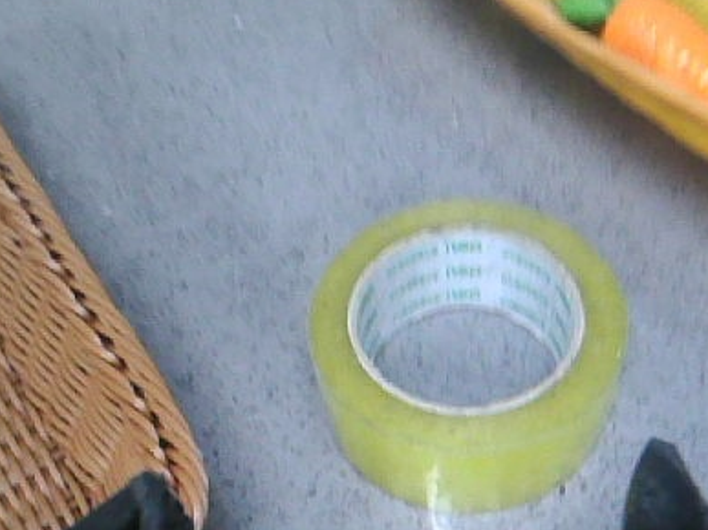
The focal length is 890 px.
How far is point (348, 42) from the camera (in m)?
0.48
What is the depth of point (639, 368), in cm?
35.2
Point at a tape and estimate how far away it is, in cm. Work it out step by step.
Location: (509, 262)
Edges: (468, 201), (468, 510)
Size in the image = 510 − 201 = 309 px
True size ≈ 11.6 cm
Depth = focal length × true size ÷ size in the image = 890 × 11.6 ÷ 309 = 33.4 cm
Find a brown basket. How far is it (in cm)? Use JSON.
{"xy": [6, 402], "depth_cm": 33.8}
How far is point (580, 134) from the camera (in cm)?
42.7
